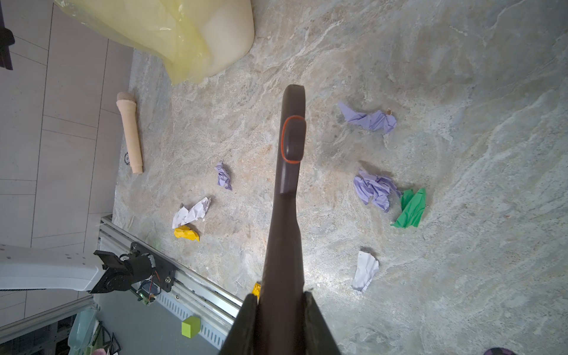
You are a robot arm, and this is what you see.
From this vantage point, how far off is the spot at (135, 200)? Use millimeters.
631 millimeters from the camera.
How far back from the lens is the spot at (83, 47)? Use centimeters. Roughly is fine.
Its depth is about 61 centimeters.
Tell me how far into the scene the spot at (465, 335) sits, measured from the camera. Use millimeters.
Somewhere near 276 millimeters.
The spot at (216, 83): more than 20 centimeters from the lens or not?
Yes.
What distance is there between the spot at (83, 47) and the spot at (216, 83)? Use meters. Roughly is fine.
Straight line: 0.49 meters.
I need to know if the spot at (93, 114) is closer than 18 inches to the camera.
No.
